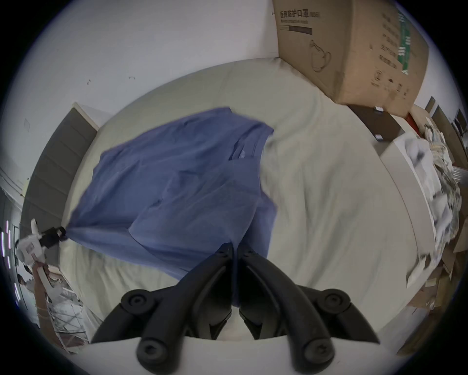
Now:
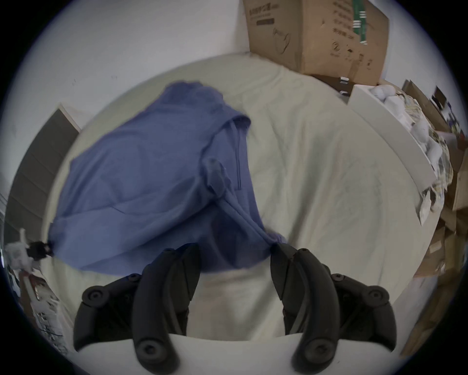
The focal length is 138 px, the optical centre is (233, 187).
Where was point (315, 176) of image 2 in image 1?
[328, 260]
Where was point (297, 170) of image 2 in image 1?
[315, 254]
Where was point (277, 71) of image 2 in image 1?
[314, 101]
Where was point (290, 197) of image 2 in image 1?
[304, 278]
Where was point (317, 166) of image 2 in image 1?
[333, 250]
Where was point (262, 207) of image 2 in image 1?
hidden
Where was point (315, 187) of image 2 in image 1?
[325, 270]
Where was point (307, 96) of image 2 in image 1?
[343, 149]
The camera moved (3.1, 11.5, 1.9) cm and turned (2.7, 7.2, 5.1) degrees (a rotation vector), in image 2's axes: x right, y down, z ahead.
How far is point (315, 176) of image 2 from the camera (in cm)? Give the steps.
Match in image 1: (328, 260)
Lens distortion: too large to triangulate
Depth by eye ~ 14.7 cm
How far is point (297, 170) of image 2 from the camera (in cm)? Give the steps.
Match in image 1: (315, 254)
Lens distortion: too large to triangulate
Depth by eye ~ 15.3 cm
